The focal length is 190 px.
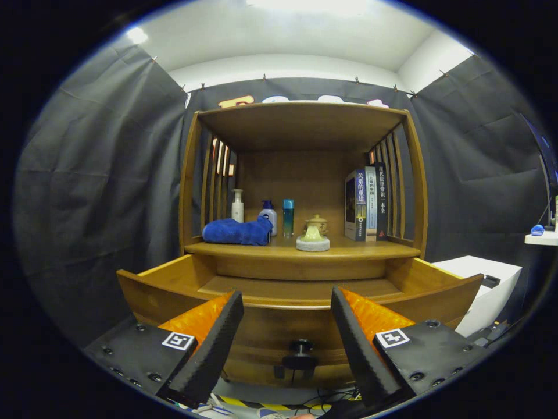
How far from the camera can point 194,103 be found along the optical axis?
132.0 centimetres

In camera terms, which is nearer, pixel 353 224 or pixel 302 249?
pixel 302 249

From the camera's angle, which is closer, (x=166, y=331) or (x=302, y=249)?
(x=166, y=331)

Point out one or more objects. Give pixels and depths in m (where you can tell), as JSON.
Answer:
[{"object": "white pump bottle", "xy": [238, 205], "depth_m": 0.698}, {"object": "small shelf", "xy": [544, 237]}, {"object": "folded blue towel", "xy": [236, 231], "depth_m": 0.471}, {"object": "teal bottle", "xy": [288, 218], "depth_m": 0.684}, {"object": "countertop", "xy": [364, 250], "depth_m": 0.403}, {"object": "small ceramic jar", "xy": [318, 221]}]

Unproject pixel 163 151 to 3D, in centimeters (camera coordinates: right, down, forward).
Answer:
(-80.8, -47.0, 109.8)

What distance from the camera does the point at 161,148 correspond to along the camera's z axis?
1.08m

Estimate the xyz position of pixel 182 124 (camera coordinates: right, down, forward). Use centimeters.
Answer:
(-81.0, -81.3, 128.9)

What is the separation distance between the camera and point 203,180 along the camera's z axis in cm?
52.6

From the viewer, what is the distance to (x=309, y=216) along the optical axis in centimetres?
75.2

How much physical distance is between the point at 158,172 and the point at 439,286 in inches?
56.55

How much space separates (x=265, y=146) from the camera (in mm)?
720

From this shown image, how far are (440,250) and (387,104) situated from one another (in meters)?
1.49

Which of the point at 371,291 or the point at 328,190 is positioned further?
the point at 328,190

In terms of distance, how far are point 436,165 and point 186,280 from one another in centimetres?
177.5

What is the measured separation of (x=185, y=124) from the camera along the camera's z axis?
4.213 feet

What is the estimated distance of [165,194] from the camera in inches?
43.11

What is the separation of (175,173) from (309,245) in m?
1.17

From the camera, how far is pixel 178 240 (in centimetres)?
110.3
